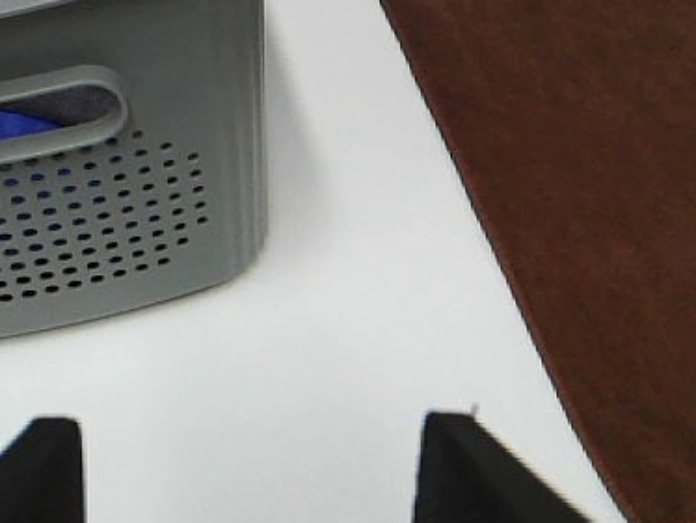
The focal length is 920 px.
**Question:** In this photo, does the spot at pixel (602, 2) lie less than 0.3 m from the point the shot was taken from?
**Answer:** no

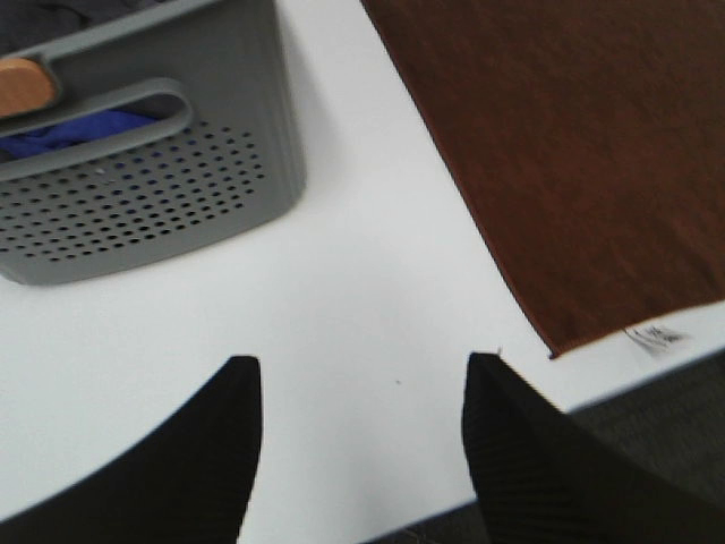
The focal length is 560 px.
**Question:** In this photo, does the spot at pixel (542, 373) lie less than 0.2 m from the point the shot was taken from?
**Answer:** no

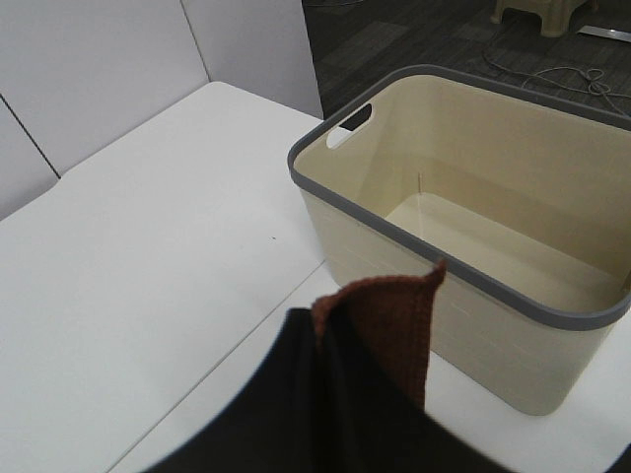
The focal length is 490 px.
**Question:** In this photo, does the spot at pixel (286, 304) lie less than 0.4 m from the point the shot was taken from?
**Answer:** no

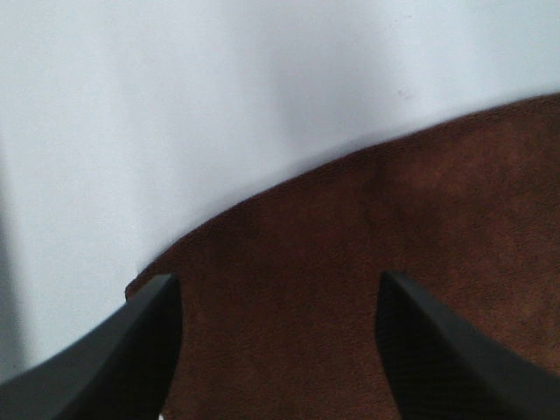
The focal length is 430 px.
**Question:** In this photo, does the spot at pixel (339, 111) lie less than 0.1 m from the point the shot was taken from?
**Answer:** no

